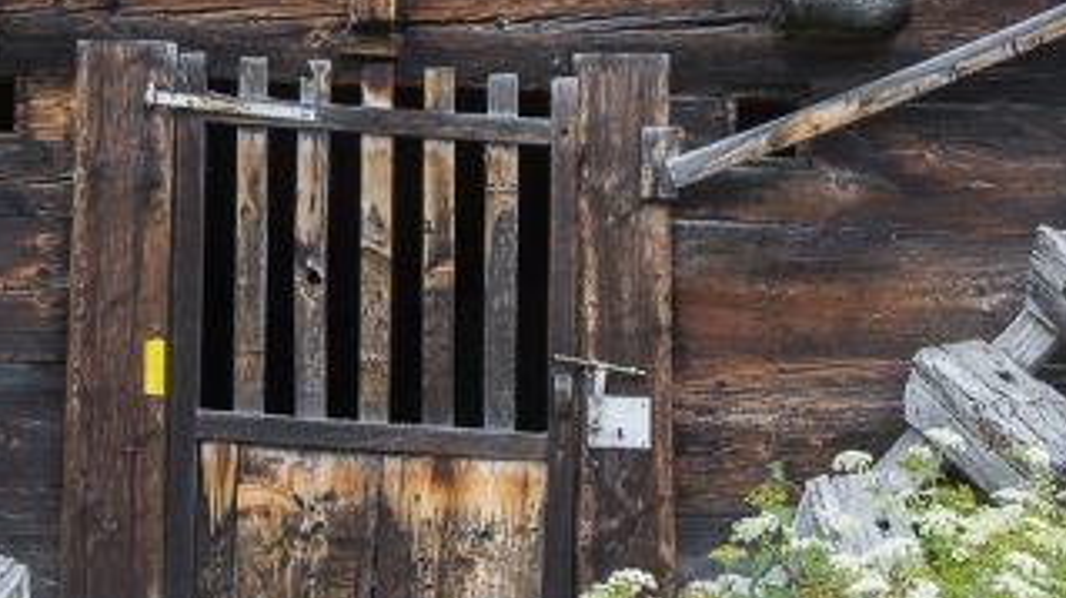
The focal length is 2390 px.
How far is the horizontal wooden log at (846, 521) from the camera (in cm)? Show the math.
Endpoints: (793, 532), (913, 532)
Actual size ≈ 31.5 cm
Size in pixels = 913 − 793 = 120 px
Depth = focal length × actual size ÷ size in pixels = 2390 × 31.5 ÷ 120 = 627.4 cm
